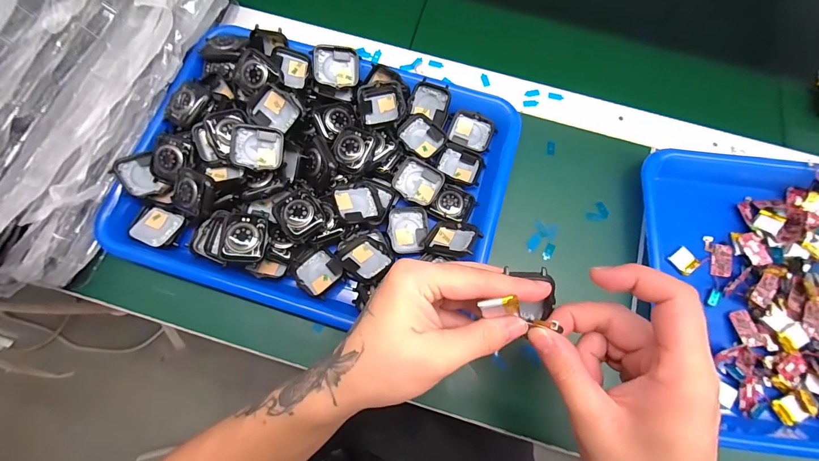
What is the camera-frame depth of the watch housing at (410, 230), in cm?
33.0
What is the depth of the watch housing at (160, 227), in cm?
32.2
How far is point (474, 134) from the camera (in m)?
0.35
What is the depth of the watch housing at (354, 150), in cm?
32.2
